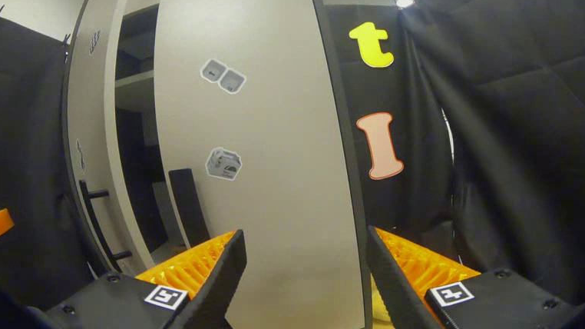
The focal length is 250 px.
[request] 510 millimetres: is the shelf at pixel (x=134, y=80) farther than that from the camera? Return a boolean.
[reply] false
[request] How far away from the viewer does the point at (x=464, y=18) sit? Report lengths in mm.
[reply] about 611 millimetres
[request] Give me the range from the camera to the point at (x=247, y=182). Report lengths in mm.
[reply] about 325 millimetres
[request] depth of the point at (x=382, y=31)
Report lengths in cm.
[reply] about 99.9 centimetres
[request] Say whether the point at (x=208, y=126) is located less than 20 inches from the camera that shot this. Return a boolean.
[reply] true
